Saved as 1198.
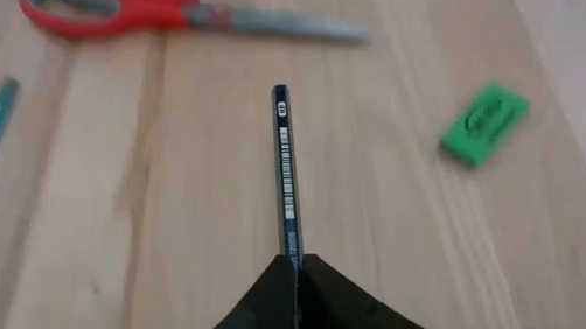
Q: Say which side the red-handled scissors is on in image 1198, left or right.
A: left
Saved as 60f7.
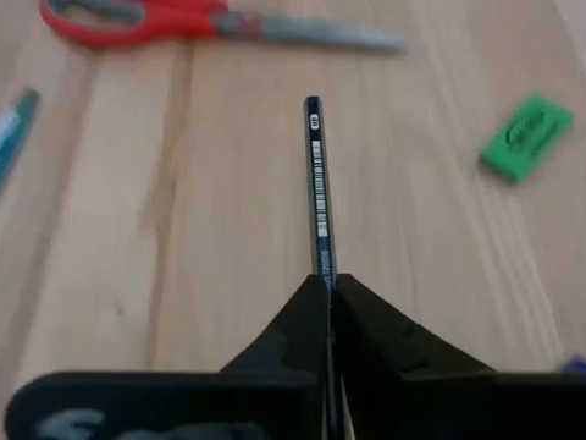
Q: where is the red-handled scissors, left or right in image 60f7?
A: left
